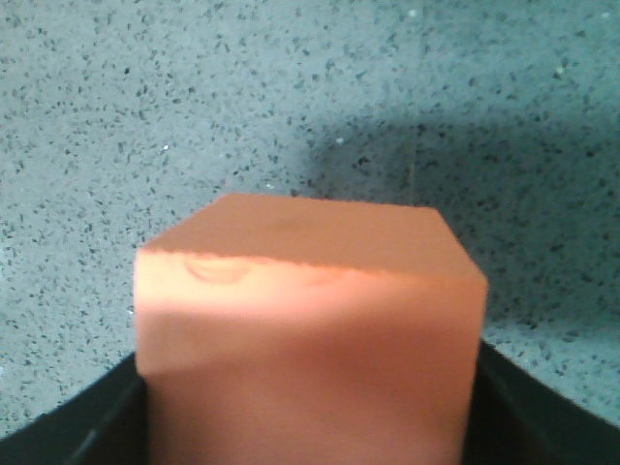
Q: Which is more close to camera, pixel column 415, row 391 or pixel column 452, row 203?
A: Pixel column 415, row 391
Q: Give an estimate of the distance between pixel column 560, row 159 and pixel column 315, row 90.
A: ~86 mm
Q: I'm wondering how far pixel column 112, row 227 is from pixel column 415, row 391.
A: ~152 mm
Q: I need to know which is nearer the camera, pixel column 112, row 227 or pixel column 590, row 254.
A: Pixel column 590, row 254
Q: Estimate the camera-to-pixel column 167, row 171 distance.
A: ~185 mm
